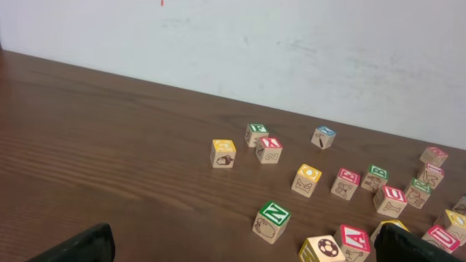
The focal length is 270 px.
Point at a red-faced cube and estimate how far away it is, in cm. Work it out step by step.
Location: (390, 198)
Edge pixels: (385, 214), (394, 188)
Size in the image = √((394 - 385)² + (214 - 188)²) = 28 px
Real size ≈ 3.9 cm
Depth = focal length · real size / size in the image = 270 · 3.9 / 28 = 37.6 cm
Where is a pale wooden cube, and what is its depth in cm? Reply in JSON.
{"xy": [322, 259], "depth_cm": 25.8}
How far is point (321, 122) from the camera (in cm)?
60.9
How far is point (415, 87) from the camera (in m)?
0.58
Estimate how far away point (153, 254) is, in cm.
25.9
